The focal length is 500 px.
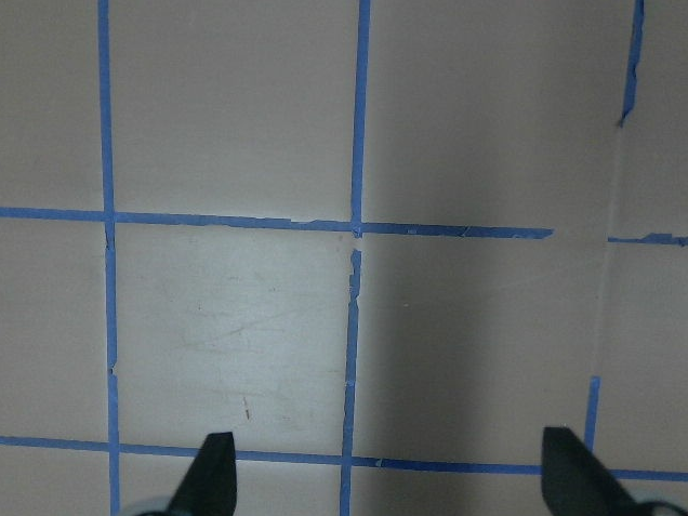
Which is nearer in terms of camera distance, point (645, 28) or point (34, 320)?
point (645, 28)

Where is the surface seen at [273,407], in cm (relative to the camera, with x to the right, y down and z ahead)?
(-7.2, 15.2, 50.9)

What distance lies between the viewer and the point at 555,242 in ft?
1.565

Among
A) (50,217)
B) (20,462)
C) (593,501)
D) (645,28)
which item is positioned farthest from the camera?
(20,462)

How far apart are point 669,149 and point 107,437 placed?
2.032 ft

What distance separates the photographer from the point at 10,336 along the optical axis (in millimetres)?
508

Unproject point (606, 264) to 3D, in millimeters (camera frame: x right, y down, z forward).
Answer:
(251, 6, 478)

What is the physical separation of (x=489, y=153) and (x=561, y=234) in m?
0.104

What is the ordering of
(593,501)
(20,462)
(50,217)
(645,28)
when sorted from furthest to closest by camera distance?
(20,462)
(50,217)
(645,28)
(593,501)

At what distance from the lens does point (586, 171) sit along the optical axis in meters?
0.467

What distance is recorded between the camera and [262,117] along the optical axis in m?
0.470

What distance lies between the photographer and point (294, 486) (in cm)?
52.0

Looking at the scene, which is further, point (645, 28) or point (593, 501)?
point (645, 28)

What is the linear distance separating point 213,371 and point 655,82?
50.0cm

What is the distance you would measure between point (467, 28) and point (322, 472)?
453 millimetres

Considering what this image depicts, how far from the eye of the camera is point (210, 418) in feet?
1.683

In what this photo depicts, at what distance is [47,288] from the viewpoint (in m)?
0.500

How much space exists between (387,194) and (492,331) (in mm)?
169

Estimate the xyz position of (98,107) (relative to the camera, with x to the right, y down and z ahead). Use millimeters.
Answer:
(-231, -142, 474)

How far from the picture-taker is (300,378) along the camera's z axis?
50.4cm

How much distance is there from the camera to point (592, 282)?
0.481 m

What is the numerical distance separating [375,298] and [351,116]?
0.572 ft

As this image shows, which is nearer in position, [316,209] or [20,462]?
[316,209]
